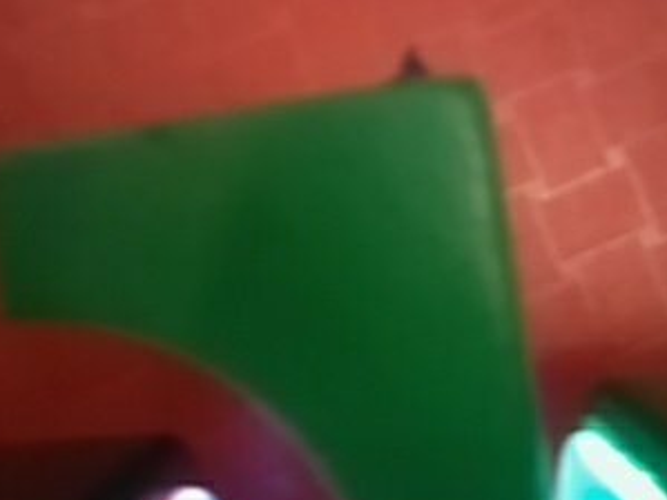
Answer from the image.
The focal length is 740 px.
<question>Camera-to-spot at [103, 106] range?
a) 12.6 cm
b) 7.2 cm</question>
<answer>b)</answer>
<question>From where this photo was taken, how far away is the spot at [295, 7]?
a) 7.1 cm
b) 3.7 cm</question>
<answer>a)</answer>
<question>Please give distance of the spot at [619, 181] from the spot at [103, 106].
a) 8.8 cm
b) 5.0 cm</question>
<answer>b)</answer>
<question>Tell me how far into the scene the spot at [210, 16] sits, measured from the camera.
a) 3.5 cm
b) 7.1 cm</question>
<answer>b)</answer>
